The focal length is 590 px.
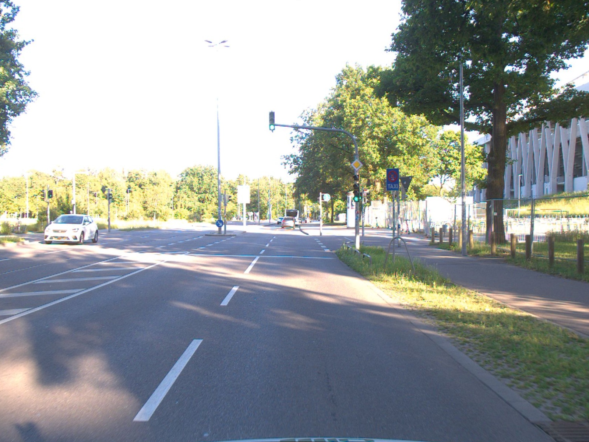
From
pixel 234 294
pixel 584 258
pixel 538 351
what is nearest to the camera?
pixel 538 351

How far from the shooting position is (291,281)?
14365mm

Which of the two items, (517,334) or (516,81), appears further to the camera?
(516,81)

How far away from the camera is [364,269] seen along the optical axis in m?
17.0

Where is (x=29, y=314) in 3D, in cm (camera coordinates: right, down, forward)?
(-406, 136, 912)

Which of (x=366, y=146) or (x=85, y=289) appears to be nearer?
(x=85, y=289)

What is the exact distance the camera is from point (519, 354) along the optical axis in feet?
22.2

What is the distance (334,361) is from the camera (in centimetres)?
639

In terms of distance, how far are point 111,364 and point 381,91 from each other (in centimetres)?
2438

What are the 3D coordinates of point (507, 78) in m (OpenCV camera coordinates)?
(8.66, -5.52, 24.12)

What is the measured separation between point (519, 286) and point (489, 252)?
911cm

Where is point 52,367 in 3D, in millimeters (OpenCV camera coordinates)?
(-2438, 1399, 5992)

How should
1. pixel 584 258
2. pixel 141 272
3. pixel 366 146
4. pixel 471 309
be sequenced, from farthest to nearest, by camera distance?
pixel 366 146
pixel 584 258
pixel 141 272
pixel 471 309

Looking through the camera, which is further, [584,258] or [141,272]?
[584,258]

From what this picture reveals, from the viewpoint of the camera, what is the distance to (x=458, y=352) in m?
7.04

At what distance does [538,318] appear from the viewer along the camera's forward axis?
29.2 feet

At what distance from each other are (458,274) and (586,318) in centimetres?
671

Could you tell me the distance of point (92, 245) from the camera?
2848cm

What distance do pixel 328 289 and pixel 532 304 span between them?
436 centimetres

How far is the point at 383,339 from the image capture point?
305 inches

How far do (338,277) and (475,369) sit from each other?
9.46 metres

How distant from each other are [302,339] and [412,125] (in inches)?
2599

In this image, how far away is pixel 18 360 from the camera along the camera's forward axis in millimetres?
6285
